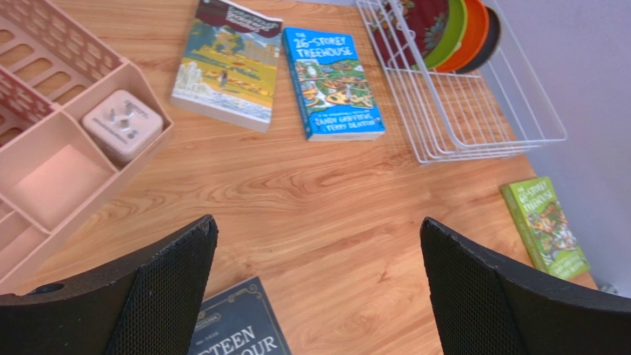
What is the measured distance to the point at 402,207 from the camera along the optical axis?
562 millimetres

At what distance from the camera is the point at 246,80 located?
0.489 metres

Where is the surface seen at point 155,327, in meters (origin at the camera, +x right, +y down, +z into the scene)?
(-0.043, 0.040, 0.094)

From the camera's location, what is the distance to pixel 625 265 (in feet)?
2.312

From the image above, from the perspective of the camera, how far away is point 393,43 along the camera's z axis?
66.0 centimetres

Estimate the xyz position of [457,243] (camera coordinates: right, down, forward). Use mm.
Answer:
(44, 20, 108)

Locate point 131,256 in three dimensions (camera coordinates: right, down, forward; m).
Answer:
(-0.051, 0.022, 0.098)

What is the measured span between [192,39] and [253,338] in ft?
1.267

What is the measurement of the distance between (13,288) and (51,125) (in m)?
0.149

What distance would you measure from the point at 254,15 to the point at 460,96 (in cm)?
47.2

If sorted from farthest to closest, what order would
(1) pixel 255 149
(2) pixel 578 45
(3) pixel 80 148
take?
(2) pixel 578 45 → (1) pixel 255 149 → (3) pixel 80 148

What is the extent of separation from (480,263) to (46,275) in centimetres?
38.7

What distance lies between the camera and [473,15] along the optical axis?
0.655 metres

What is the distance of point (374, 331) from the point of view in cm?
45.7

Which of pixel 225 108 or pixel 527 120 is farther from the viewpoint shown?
pixel 527 120

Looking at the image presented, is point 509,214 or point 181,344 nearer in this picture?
point 181,344

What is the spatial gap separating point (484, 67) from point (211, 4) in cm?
66.3

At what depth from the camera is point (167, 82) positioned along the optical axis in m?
0.460

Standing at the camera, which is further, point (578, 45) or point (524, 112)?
point (524, 112)

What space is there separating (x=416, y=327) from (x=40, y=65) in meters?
0.572

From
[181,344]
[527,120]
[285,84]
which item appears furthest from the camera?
[527,120]

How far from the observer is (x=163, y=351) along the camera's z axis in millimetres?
98

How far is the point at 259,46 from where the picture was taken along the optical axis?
20.63 inches
